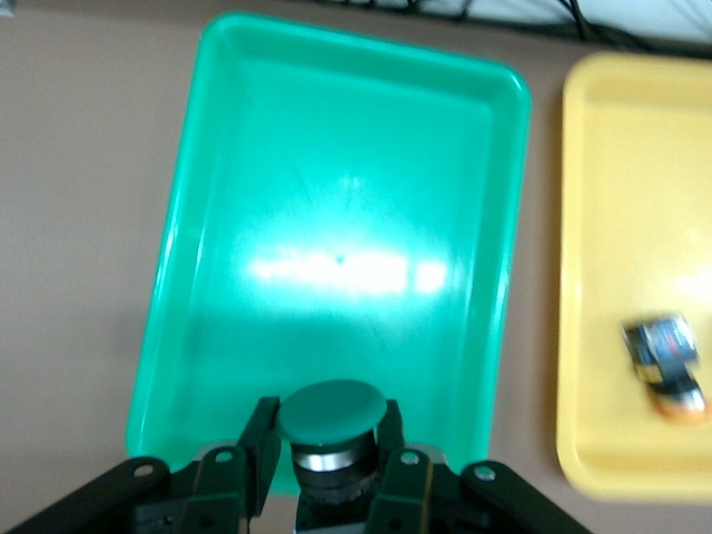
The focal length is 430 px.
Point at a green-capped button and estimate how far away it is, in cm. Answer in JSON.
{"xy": [332, 415], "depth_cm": 14.6}
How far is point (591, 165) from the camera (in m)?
0.35
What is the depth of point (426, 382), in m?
0.33
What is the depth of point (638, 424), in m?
0.34
